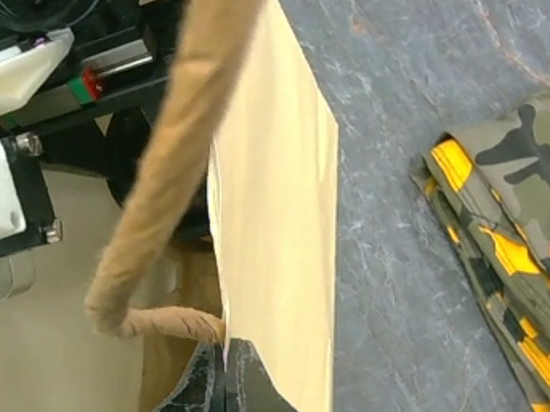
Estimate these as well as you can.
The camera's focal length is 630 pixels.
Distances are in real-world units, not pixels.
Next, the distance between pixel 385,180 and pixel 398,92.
9.1 cm
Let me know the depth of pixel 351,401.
44.5 cm
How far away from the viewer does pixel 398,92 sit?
57.3 cm
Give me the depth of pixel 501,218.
50.4 cm
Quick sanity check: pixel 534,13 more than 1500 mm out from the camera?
No
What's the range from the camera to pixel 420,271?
50.8 cm
